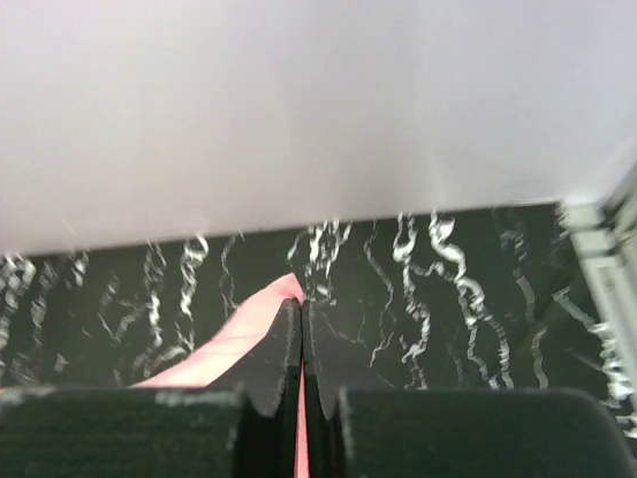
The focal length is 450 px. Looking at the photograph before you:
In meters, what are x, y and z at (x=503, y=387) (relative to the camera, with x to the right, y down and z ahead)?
(0.153, 0.123, 0.370)

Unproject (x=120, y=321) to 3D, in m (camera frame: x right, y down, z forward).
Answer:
(-0.201, 0.084, 0.447)

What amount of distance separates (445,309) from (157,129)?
0.29m

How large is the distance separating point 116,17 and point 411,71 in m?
0.19

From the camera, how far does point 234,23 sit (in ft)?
0.92

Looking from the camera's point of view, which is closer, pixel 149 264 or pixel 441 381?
pixel 441 381

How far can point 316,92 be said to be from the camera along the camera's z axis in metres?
0.33

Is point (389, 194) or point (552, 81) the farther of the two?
point (389, 194)

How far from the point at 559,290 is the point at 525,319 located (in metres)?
0.04

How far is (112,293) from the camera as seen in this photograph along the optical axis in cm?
46.5

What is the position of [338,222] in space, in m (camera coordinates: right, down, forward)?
(0.020, -0.017, 0.475)

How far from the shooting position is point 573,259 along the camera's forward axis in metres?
0.42

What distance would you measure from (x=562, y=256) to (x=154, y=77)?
0.38m

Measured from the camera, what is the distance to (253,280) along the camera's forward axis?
0.45m

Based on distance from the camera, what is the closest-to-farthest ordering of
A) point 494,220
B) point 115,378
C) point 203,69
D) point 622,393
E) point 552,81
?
point 203,69, point 552,81, point 622,393, point 115,378, point 494,220

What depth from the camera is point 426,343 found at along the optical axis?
39.7 cm

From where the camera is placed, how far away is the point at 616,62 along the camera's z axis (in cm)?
31.9

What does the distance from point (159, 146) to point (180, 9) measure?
126 millimetres

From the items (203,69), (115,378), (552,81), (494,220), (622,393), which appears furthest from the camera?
(494,220)

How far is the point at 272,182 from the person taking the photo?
1.369 feet

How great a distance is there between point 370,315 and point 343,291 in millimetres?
34

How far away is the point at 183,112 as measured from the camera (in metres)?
0.34
